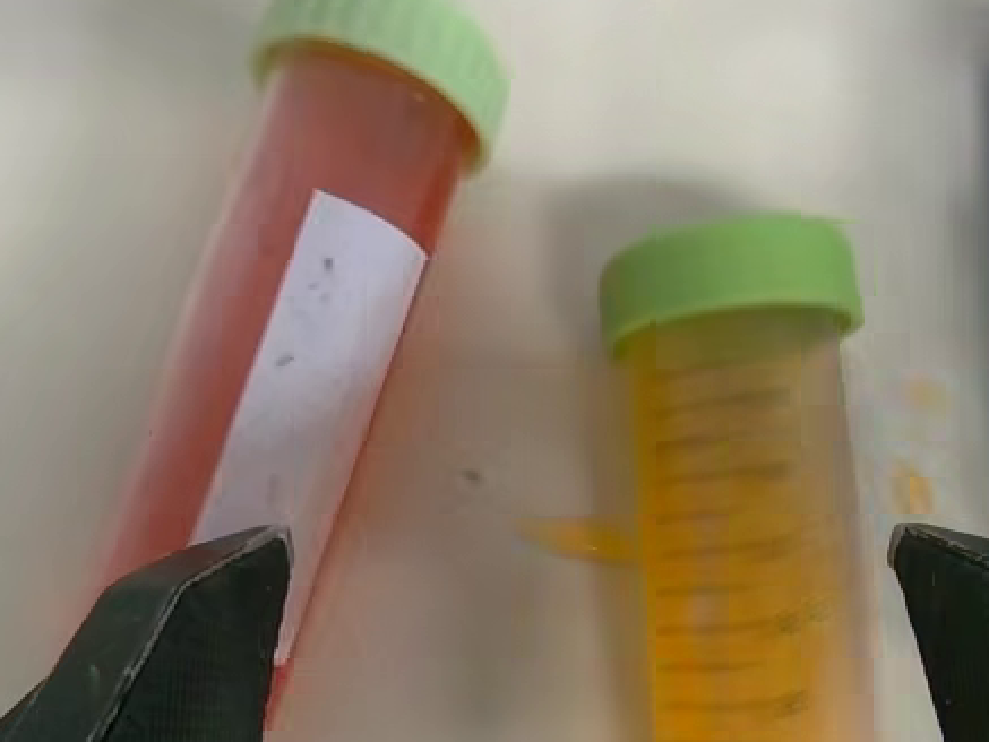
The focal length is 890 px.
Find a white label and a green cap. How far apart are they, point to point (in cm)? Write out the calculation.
White label: pixel (338, 317), depth ≈ 11.3 cm
Green cap: pixel (363, 7), depth ≈ 11.1 cm
Gap in the image plane ≈ 3.9 cm
Depth gap = 11.3 - 11.1 = 0.2 cm
Distance = sqrt(gap in the image plane^2 + depth gap^2) = sqrt(3.9^2 + 0.2^2) = 3.9 cm
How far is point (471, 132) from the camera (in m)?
0.124
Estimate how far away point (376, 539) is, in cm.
12.9
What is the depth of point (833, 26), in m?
0.152
